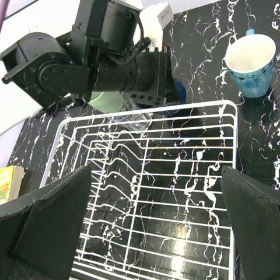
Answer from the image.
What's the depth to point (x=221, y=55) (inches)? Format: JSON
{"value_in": 21.0}
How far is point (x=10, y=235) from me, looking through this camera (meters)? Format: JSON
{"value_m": 0.071}
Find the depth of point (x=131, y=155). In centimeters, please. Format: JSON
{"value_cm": 55.4}
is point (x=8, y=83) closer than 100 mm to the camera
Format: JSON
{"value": false}
